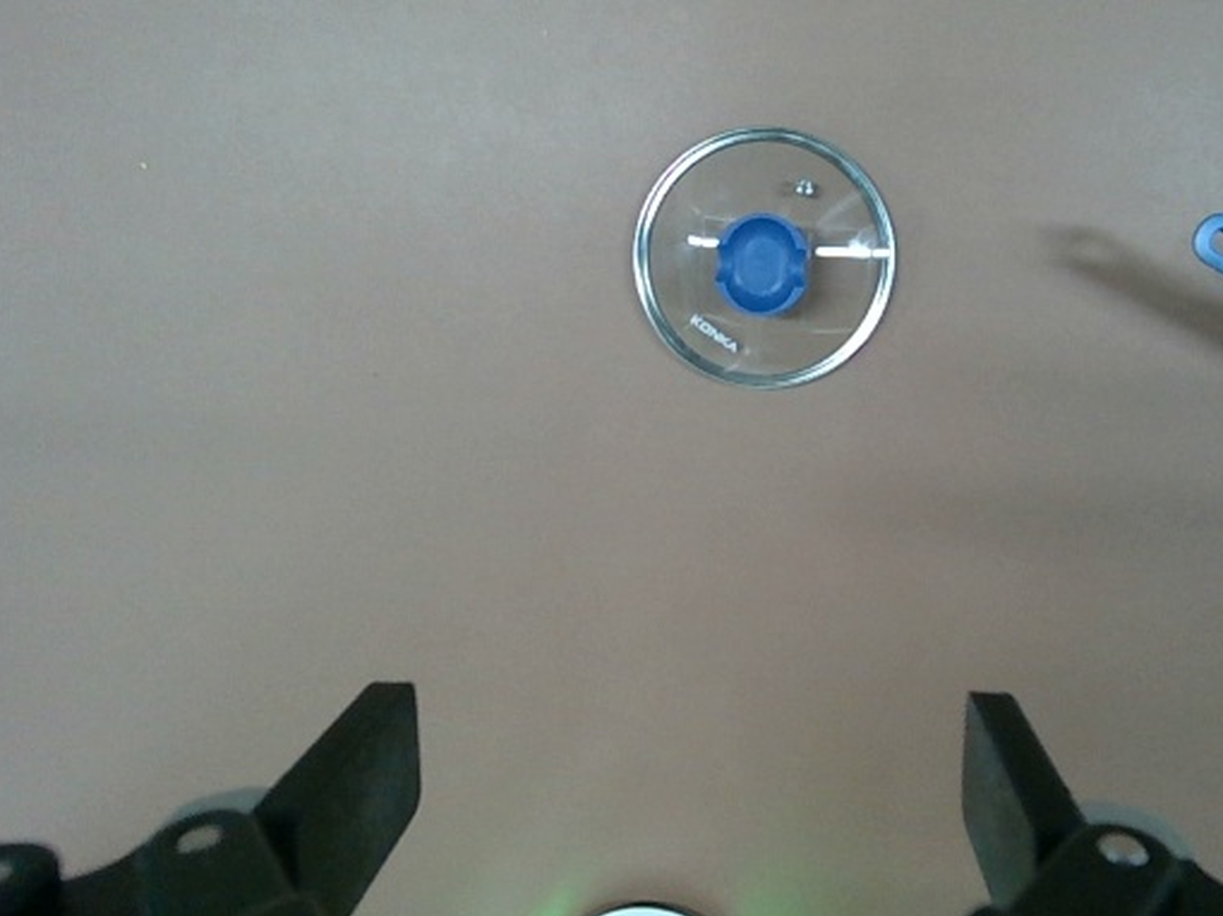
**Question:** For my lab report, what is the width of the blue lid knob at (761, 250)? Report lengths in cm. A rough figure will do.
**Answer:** Maybe 6 cm.

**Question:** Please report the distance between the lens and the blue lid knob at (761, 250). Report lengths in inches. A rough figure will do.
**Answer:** Its depth is about 22 in.

